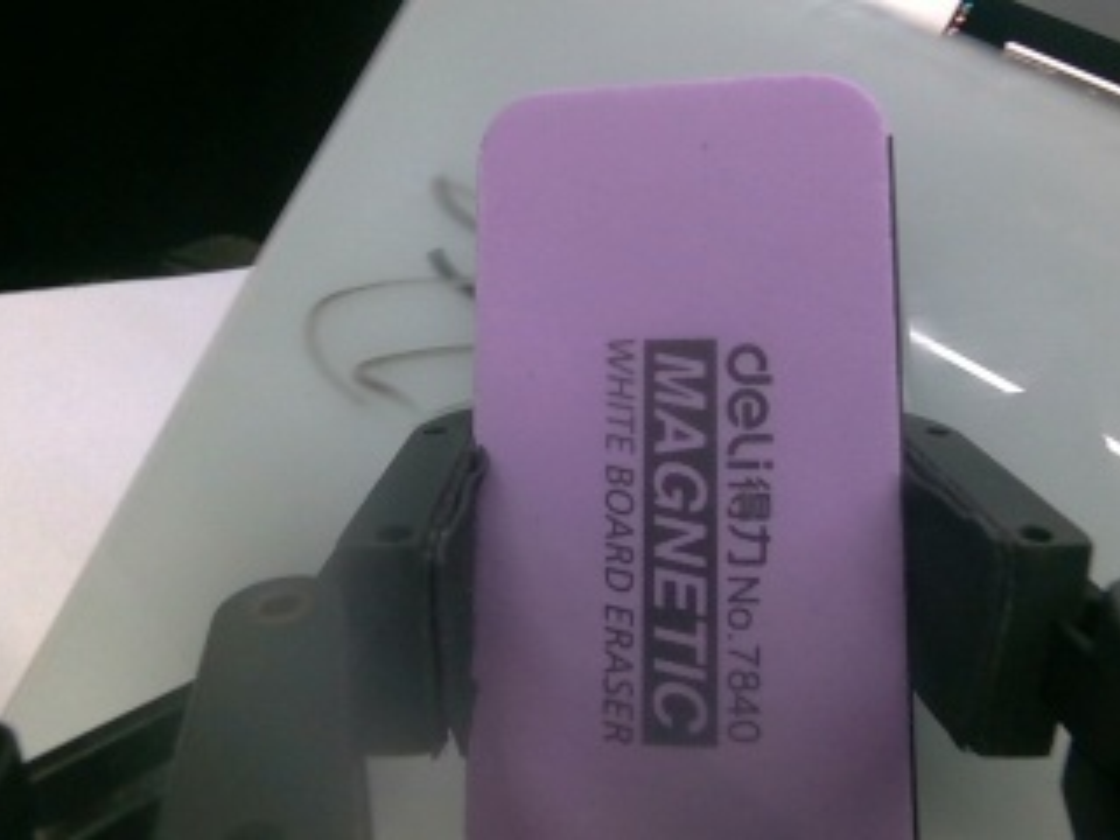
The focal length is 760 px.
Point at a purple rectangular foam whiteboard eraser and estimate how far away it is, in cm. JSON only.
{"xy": [694, 656], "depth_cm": 8.0}
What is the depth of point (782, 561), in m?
0.079
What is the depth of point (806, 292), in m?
0.082
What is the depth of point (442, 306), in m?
0.145
